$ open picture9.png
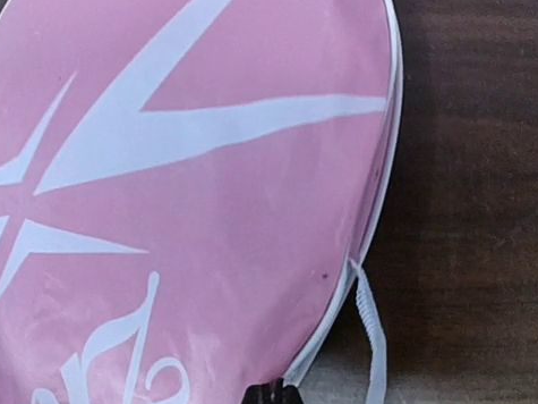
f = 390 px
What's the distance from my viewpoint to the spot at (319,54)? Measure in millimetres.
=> 110 mm
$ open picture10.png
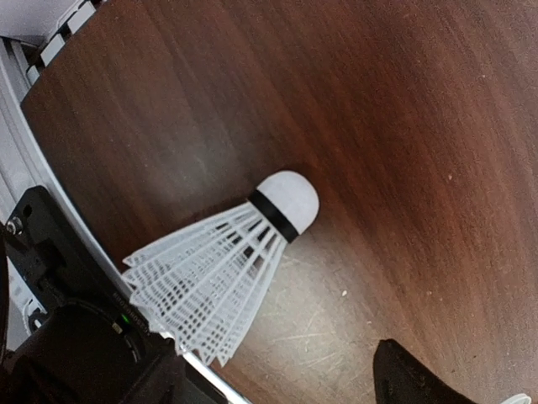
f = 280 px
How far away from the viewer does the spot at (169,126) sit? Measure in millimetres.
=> 123 mm
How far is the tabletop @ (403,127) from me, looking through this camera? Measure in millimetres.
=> 119 mm
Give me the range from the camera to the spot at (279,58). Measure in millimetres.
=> 113 mm
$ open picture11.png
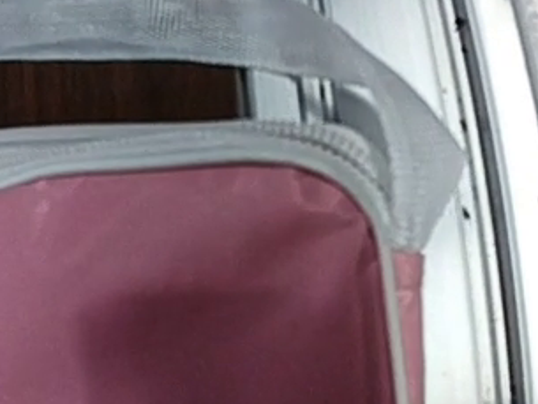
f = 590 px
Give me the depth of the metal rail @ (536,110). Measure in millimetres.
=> 107 mm
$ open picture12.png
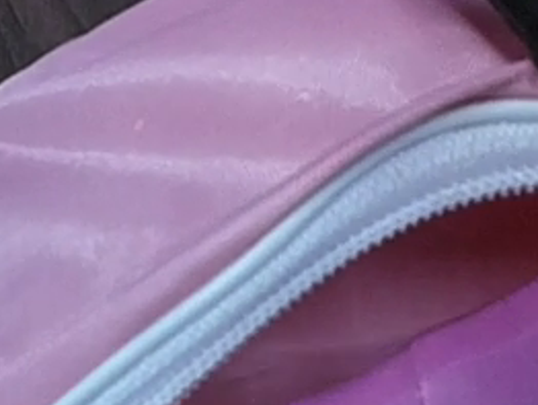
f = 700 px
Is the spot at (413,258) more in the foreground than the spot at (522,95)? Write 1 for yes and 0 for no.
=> 0
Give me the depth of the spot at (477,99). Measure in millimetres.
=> 71 mm
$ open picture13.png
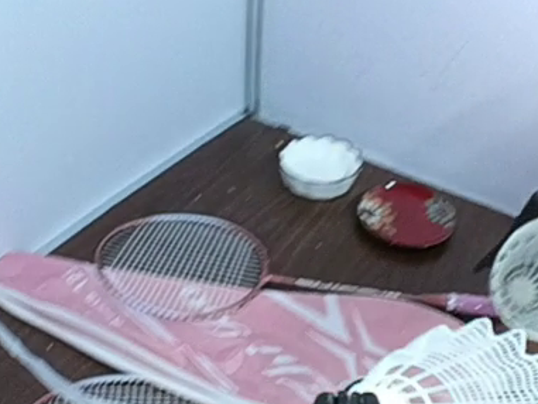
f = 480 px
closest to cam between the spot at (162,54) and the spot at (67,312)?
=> the spot at (67,312)
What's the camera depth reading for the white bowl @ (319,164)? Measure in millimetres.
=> 820 mm
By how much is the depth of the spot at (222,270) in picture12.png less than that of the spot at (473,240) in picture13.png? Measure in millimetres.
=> 627 mm
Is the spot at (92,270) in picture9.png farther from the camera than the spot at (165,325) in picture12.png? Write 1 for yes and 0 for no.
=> 1
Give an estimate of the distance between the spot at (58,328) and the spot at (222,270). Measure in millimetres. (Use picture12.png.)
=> 23 mm
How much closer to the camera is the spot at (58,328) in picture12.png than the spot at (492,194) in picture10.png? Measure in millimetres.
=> 45 mm
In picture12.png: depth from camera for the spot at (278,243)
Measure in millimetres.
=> 74 mm
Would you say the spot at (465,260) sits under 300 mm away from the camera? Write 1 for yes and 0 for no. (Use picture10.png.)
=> 1
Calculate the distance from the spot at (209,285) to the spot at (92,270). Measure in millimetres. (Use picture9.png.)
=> 50 mm
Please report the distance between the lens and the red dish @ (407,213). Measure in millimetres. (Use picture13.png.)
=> 744 mm
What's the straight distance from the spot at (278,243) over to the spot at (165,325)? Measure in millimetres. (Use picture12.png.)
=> 15 mm
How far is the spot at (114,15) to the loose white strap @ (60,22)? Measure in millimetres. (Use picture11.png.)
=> 15 mm
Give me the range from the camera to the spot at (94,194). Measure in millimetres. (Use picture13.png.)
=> 753 mm
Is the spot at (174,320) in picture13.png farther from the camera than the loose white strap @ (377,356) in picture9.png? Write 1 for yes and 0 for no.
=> 1
